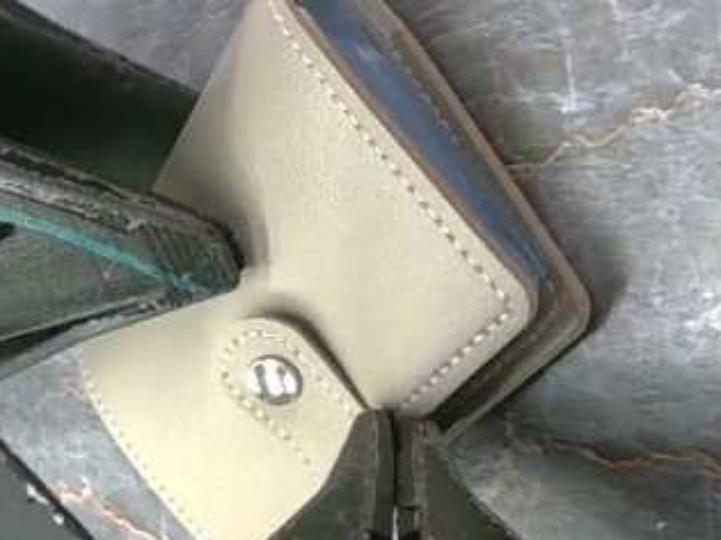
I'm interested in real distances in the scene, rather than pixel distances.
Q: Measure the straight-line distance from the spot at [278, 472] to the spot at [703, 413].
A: 7.8 centimetres
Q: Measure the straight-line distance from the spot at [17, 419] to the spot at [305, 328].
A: 17.7 centimetres
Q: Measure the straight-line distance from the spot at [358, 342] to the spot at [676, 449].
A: 5.2 centimetres
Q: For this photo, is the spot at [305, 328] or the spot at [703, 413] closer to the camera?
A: the spot at [703, 413]
